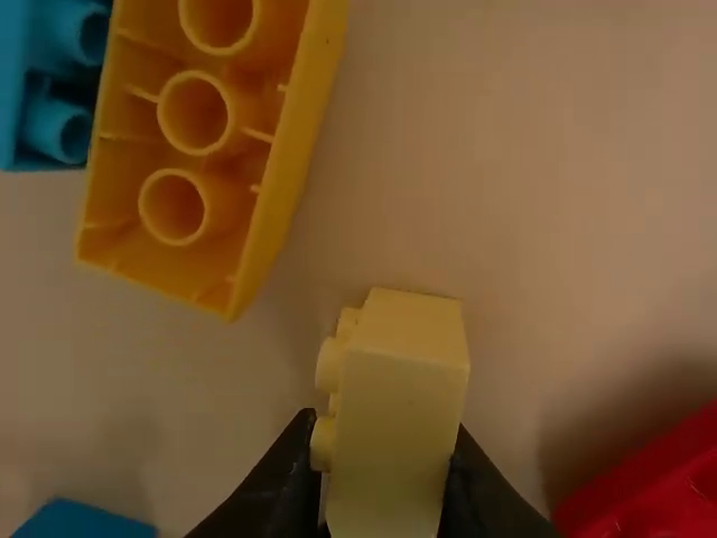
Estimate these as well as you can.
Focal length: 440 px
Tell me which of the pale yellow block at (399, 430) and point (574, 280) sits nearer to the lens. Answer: the pale yellow block at (399, 430)
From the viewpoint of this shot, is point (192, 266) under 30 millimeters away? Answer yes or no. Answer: no
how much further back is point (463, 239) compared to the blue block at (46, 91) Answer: 22 millimeters
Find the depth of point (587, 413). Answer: 100 millimeters
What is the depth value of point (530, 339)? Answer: 97 millimeters
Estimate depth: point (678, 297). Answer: 91 millimeters
